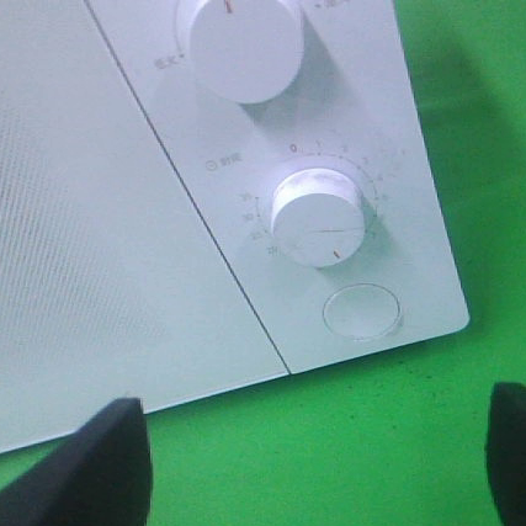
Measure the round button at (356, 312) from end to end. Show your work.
Physical span ~ 3.6 cm
Edges: (323, 312), (399, 312)
Span in the image = 399 - 323 = 76 px
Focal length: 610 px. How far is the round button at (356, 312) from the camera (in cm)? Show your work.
Distance from the camera = focal length * physical span / span in the image = 610 * 3.6 / 76 = 28.9 cm
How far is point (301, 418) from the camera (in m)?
0.312
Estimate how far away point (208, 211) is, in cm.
25.1
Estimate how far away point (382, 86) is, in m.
0.219
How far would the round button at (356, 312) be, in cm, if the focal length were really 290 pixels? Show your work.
Distance from the camera = focal length * physical span / span in the image = 290 * 3.6 / 76 = 13.7 cm
